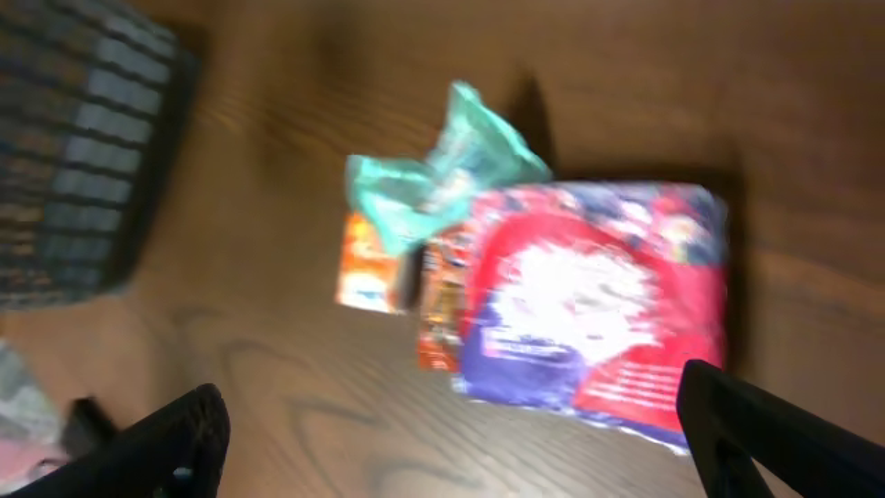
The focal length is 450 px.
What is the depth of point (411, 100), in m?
0.368
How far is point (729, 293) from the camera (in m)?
0.240
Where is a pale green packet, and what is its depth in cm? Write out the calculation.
Pixel: (412, 195)
Edge pixels: (372, 223), (509, 125)
Size in the image = √((509 − 372)² + (223 − 125)²) = 168 px
True size ≈ 10.8 cm
Distance from the camera = focal length × true size ÷ size in the image = 450 × 10.8 ÷ 168 = 28.9 cm
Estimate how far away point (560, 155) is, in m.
0.298
